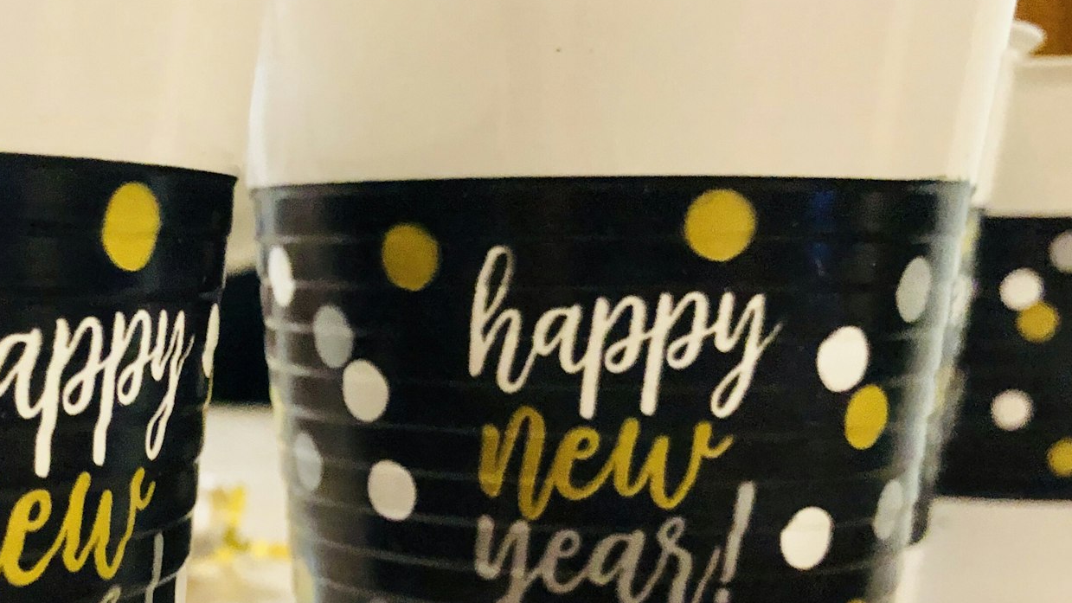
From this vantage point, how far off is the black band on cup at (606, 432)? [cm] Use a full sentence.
Along the camera's viewing axis, the black band on cup at (606, 432) is 26 centimeters out.
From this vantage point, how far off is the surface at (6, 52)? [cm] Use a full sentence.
Along the camera's viewing axis, the surface at (6, 52) is 21 centimeters out.
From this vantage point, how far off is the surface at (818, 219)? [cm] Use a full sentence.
Along the camera's viewing axis, the surface at (818, 219) is 26 centimeters out.
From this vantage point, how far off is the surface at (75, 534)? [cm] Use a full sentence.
Along the camera's viewing axis, the surface at (75, 534) is 22 centimeters out.
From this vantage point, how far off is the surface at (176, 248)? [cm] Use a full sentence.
Along the camera's viewing axis, the surface at (176, 248) is 23 centimeters out.
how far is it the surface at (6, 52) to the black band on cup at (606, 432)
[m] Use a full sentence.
The distance from the surface at (6, 52) to the black band on cup at (606, 432) is 0.09 meters.
